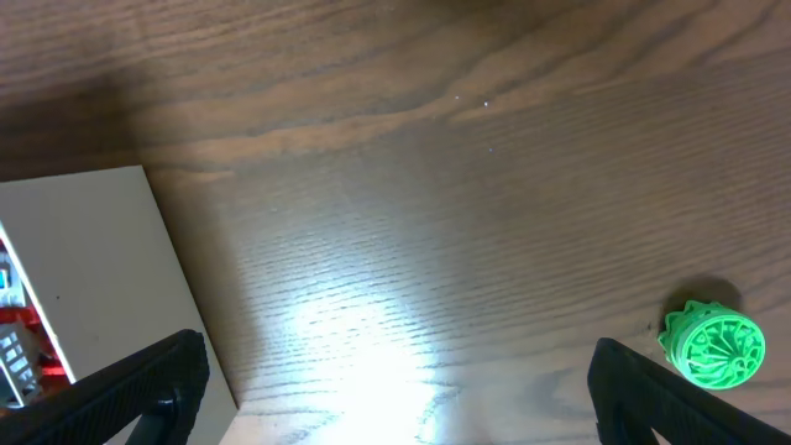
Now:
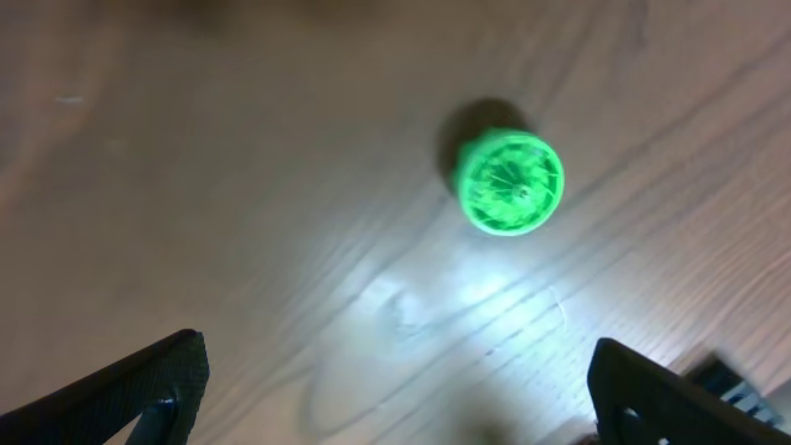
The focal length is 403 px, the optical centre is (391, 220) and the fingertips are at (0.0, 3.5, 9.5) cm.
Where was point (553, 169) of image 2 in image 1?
[754, 355]
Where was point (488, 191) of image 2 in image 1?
[703, 353]
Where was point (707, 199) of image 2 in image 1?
out of view
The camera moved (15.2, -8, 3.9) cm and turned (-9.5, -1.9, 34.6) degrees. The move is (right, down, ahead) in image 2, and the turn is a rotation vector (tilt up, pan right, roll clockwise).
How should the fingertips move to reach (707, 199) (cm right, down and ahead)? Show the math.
Match in image 1: out of view, so can't triangulate
Depth by eye ≈ 22.8 cm
Right of the camera ≈ 18.1 cm
Down from the camera ≈ -1.2 cm
From the fingertips = (right, down, depth) - fingertips = (18.1, -1.2, 22.8) - (0.0, 3.5, 9.5) = (18.1, -4.7, 13.3) cm
Would closing now pinch that exact spot? no
